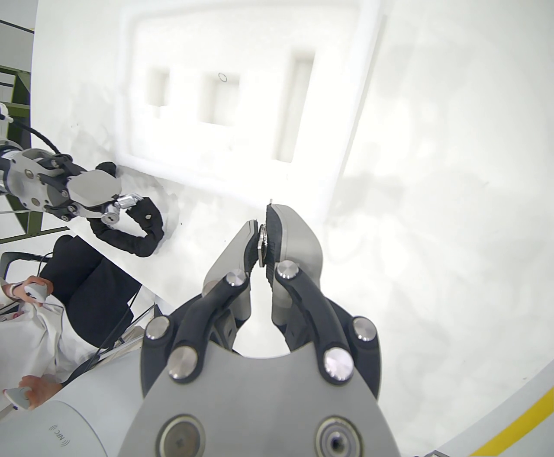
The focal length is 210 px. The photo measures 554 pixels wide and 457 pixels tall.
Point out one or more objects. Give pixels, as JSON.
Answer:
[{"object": "small ring", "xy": [222, 77]}]

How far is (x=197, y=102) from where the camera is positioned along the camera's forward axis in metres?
0.24

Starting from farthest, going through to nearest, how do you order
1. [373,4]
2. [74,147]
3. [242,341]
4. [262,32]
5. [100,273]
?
1. [100,273]
2. [74,147]
3. [242,341]
4. [262,32]
5. [373,4]

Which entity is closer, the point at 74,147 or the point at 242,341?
the point at 242,341

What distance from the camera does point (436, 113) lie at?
175 millimetres

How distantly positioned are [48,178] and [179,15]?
239mm

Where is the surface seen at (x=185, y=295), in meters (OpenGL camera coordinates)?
(-0.144, -0.134, -0.374)

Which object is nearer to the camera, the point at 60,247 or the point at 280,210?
the point at 280,210

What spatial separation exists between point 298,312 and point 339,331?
17mm

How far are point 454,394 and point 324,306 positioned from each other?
0.32 m

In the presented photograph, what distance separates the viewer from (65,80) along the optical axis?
374 millimetres

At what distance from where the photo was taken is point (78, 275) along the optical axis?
69.6 cm

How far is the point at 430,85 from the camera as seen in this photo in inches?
6.74

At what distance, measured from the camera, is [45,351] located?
63.2cm

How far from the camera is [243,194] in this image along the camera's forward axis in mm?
233

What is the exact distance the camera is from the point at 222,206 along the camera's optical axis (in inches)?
11.68

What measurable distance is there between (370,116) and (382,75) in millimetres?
37

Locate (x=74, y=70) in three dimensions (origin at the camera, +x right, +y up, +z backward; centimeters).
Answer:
(-35.3, 28.2, -35.7)
